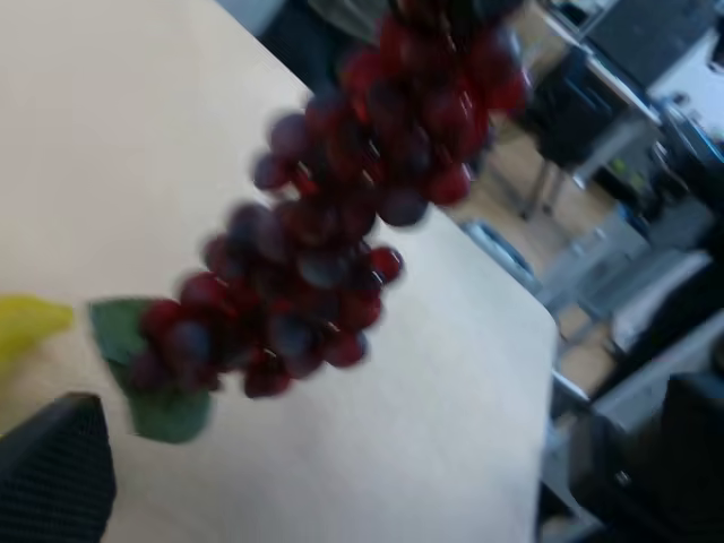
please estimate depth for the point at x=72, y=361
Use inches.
13.3in, roughly.
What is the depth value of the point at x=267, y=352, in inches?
Estimated at 10.5in.
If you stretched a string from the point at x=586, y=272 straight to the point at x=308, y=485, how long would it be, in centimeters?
About 84.3cm apart.
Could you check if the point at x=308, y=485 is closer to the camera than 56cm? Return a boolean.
True
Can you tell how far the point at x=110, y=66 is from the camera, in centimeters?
Approximately 55.7cm.
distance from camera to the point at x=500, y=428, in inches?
About 22.0in from the camera.
